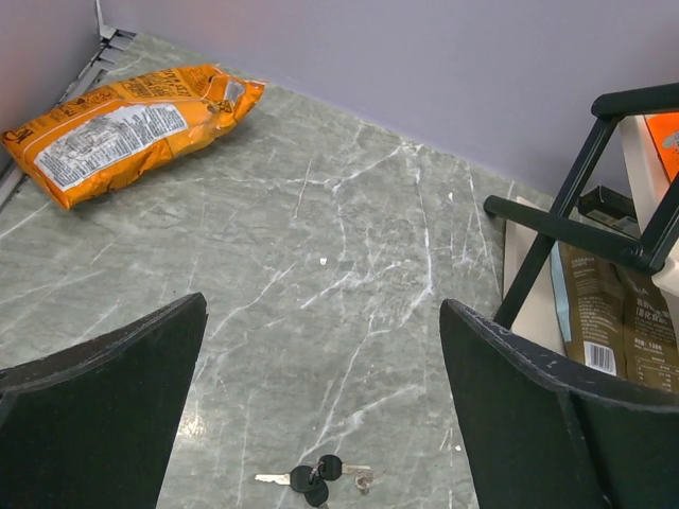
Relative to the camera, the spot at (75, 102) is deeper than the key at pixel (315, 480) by 0.080m.
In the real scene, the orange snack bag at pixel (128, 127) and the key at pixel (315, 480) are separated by 0.395m, point to point.
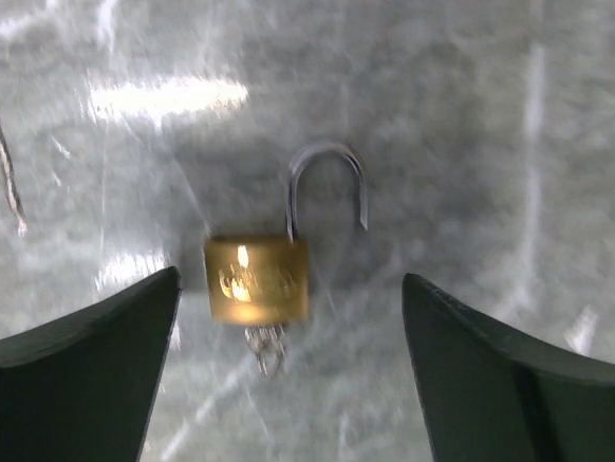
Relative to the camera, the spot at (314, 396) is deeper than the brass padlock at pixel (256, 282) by 0.037m.
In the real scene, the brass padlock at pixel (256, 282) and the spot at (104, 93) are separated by 0.081m, point to point.
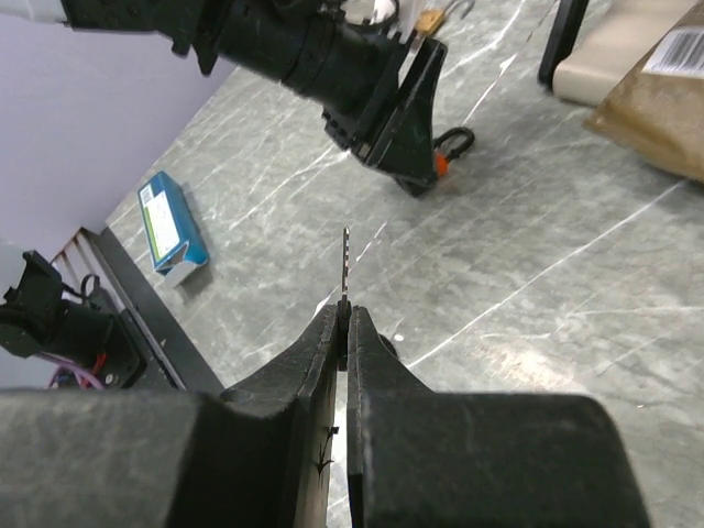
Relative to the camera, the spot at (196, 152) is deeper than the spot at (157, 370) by 0.209m.
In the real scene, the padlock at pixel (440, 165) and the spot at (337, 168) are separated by 0.135m, point to point.
